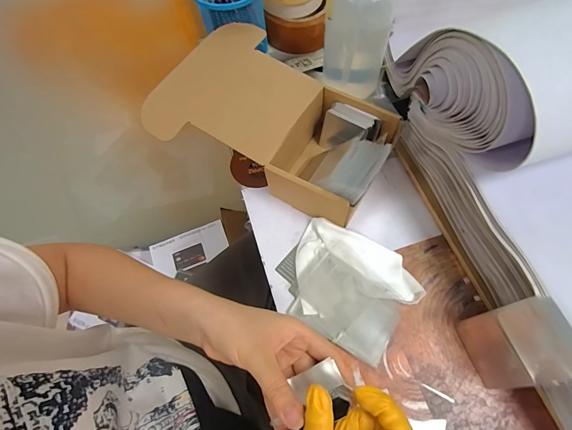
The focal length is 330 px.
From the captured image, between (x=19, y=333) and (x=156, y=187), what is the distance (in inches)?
31.82

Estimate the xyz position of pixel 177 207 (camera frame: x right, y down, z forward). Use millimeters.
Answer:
(-337, -23, 1030)

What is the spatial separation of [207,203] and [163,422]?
752 mm

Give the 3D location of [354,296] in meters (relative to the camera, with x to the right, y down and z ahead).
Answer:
(0.066, 0.078, 0.319)

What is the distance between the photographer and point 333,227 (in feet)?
1.146

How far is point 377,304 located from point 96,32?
2.187 ft

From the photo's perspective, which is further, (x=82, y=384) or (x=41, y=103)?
(x=41, y=103)

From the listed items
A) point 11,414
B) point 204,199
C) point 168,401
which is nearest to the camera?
point 11,414

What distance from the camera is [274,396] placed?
24.0cm

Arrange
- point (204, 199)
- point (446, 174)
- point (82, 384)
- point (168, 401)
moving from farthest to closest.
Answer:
1. point (204, 199)
2. point (168, 401)
3. point (446, 174)
4. point (82, 384)

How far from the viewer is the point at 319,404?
22.2cm

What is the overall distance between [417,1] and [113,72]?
1.954 ft

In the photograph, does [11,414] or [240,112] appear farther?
[240,112]

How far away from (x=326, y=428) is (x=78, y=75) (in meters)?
0.798

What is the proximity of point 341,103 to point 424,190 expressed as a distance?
135mm

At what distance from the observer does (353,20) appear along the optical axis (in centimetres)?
36.3

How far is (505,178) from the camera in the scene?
28.0 cm

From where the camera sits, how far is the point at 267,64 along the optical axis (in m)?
0.391

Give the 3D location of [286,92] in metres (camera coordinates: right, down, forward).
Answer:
(0.001, -0.140, 0.378)

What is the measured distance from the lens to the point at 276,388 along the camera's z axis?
9.55 inches

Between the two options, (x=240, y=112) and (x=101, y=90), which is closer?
(x=240, y=112)

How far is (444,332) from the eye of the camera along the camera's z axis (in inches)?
12.36

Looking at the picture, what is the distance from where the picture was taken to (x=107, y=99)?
0.762m
